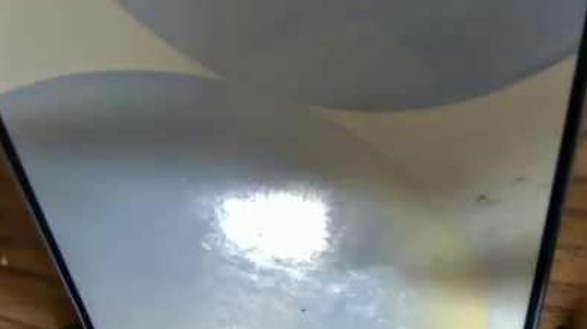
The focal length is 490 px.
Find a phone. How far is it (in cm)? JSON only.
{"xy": [283, 87], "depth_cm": 6.7}
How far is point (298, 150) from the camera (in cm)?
7.2
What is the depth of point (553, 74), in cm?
6.5
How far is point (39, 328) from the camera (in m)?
0.093
